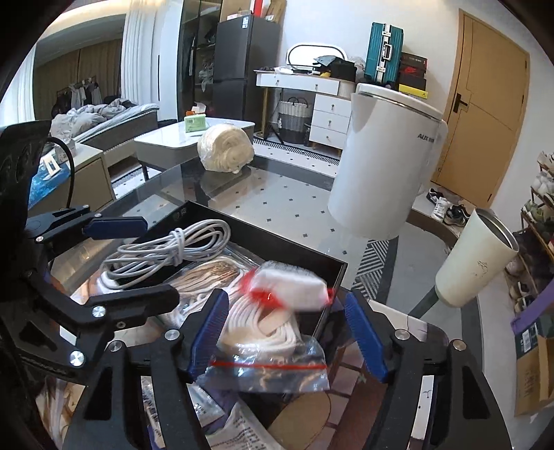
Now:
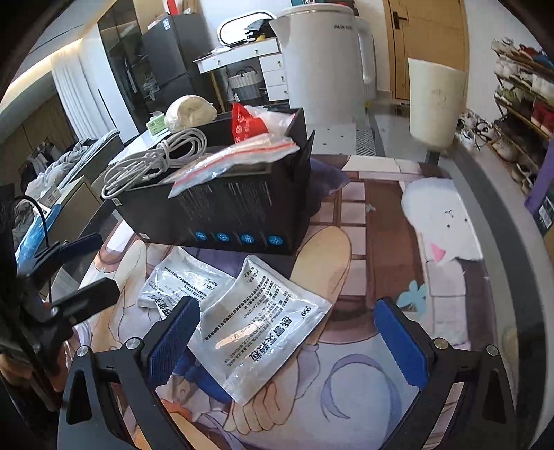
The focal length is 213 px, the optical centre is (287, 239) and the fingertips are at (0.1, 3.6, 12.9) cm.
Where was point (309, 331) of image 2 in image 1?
out of view
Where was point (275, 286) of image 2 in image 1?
[255, 437]
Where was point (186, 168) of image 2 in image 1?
[198, 278]
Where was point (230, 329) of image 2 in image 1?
out of view
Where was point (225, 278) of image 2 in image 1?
[213, 407]
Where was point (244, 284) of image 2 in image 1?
[231, 428]
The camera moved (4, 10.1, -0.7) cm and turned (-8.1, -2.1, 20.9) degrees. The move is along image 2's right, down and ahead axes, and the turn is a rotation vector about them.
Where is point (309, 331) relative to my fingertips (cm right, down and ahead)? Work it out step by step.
Same point in image 1: out of view, so can't triangulate
Estimated depth ≈ 11.6 cm
Right of the camera ≈ 1.3 cm
Down from the camera ≈ 5.4 cm
From the fingertips = (right, down, depth) − fingertips = (1.3, 5.4, 11.6) − (0.1, 3.6, 12.9) = (1.2, 1.8, -1.3) cm
Would closing now pinch that exact spot? maybe
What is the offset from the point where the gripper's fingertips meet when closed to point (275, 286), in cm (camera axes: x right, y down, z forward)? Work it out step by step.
Same point in image 1: (255, 437)
Lens distortion: too large to triangulate
Estimated depth ≈ 13.3 cm
Right of the camera = (x − centre x) × depth ÷ focal length = (275 − 287) × 13.3 ÷ 213 = -0.7 cm
Down from the camera = (y − centre y) × depth ÷ focal length = (286 − 239) × 13.3 ÷ 213 = 2.9 cm
From the fingertips = (right, down, depth) − fingertips = (-0.7, 2.9, 13.3) − (0.1, 3.6, 12.9) = (-0.8, -0.7, 0.4) cm
Would closing now pinch that exact spot? maybe
